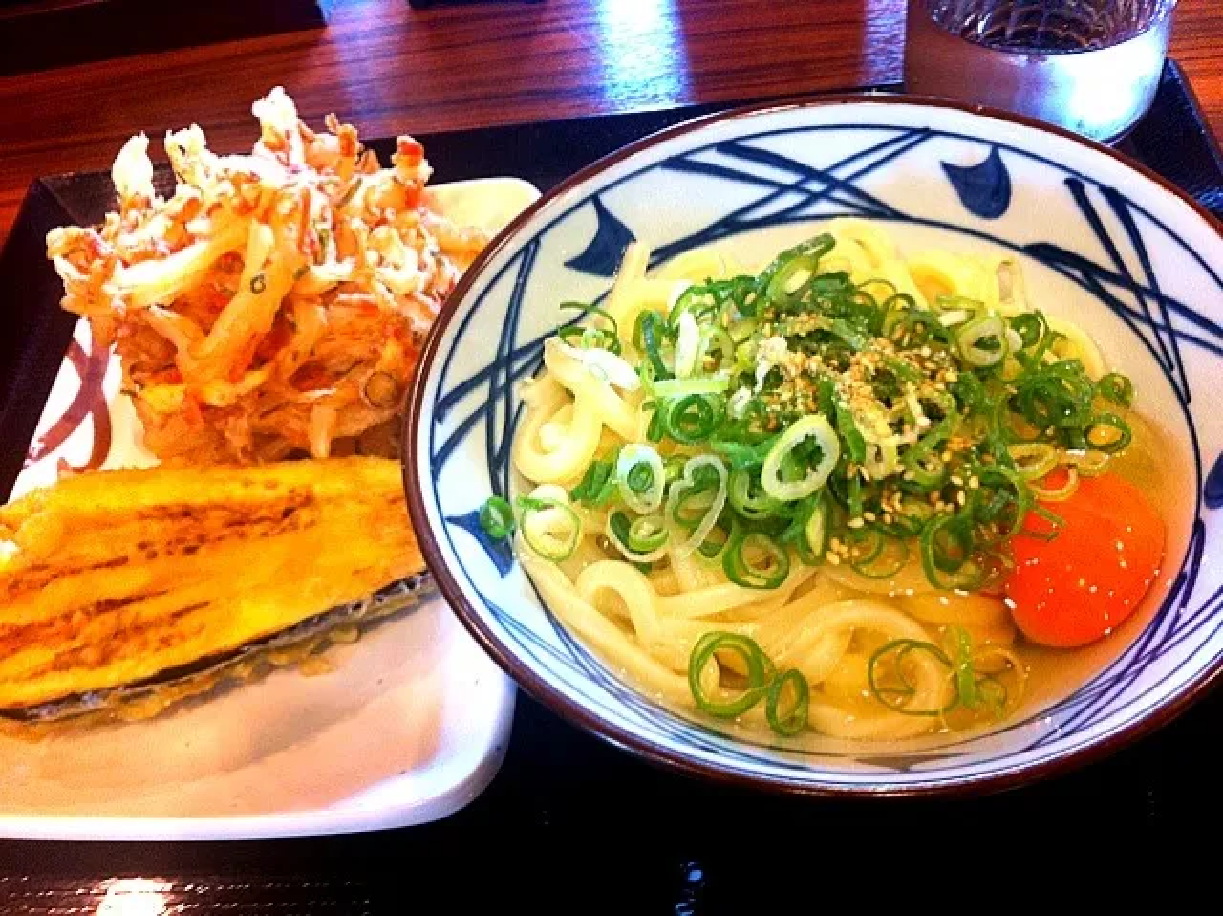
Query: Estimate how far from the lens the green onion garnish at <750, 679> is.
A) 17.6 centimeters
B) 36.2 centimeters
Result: B
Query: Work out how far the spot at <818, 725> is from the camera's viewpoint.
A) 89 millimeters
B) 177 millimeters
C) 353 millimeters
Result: C
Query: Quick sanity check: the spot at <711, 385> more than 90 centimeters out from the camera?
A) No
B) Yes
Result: A
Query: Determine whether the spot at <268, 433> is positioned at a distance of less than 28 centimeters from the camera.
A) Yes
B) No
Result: B
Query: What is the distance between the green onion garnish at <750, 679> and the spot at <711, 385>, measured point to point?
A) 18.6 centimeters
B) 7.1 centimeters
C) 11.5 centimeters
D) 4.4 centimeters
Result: B
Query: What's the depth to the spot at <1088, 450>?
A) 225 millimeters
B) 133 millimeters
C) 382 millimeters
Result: C
